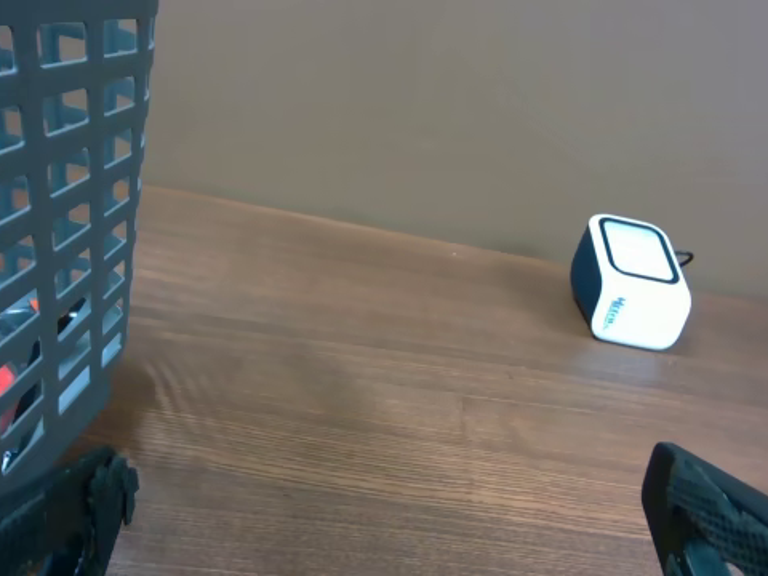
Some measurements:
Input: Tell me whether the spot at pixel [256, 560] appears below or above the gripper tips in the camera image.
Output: below
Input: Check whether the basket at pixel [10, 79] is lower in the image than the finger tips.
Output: no
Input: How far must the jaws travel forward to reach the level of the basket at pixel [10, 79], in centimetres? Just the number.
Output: 9.4
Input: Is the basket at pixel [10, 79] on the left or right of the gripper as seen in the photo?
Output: left
